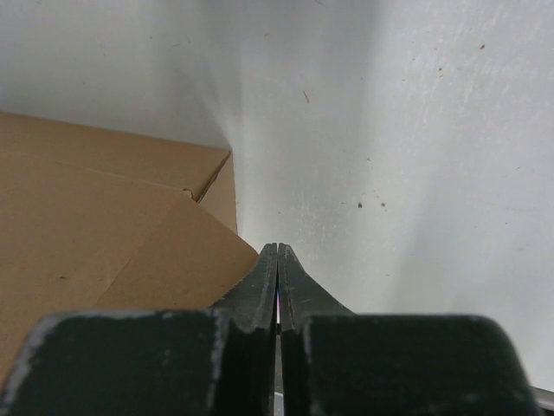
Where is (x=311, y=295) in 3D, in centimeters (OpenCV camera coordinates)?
(0.8, 2.2, 8.6)

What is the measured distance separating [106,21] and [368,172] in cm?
15.9

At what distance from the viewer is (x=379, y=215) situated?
0.202m

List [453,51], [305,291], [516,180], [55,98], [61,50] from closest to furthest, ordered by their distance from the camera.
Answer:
[305,291] < [453,51] < [516,180] < [61,50] < [55,98]

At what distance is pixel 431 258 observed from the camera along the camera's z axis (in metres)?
0.212

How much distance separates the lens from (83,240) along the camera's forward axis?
13.3cm

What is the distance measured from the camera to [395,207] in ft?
0.642

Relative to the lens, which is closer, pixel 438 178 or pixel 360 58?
pixel 360 58

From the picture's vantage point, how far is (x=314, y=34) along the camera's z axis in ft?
0.492

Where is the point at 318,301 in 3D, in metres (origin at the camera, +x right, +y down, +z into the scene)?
(0.009, 0.022, 0.082)

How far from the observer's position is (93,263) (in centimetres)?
12.6

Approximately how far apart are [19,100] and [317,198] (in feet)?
0.676

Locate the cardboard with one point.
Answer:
[104,234]

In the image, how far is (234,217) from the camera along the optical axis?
0.738ft

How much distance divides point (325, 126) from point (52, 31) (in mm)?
158

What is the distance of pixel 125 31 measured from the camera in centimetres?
17.3

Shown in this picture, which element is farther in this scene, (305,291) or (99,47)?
(99,47)

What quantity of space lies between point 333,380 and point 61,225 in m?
0.144
